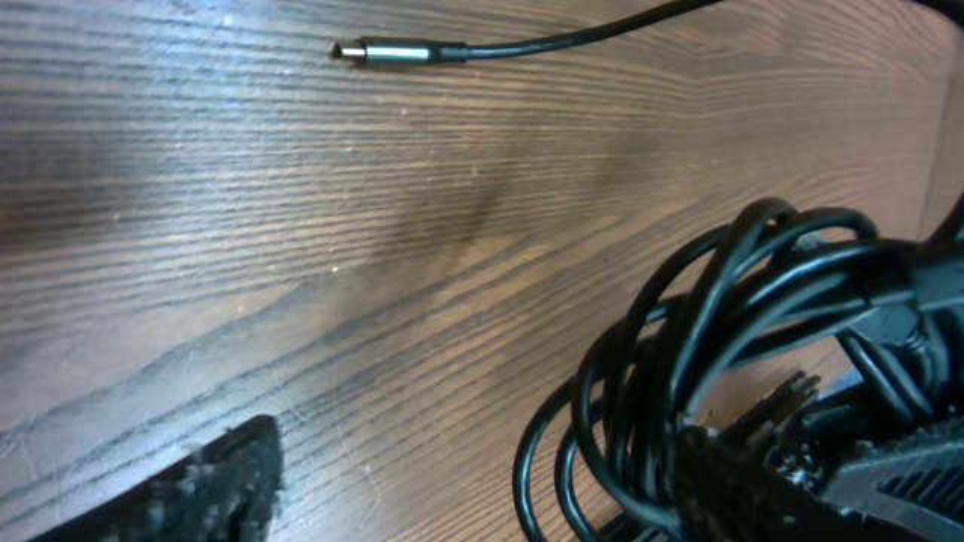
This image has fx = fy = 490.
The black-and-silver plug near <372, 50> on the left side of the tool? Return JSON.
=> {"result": true}
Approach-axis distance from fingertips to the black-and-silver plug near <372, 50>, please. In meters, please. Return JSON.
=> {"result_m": 0.108}
